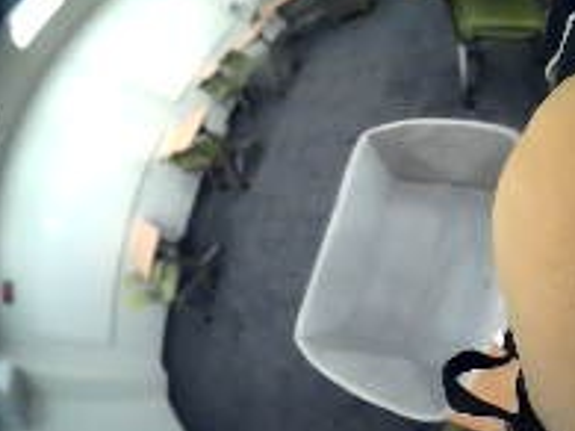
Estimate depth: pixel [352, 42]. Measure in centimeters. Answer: approx. 196.0 centimeters
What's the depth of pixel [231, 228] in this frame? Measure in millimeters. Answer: approx. 2113 millimeters
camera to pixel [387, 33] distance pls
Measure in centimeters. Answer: approx. 168.6 centimeters
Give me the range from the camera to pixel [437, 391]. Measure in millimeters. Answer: approx. 207 millimeters
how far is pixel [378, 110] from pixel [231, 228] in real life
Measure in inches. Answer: approx. 62.7 inches
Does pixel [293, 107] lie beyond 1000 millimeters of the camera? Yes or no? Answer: yes
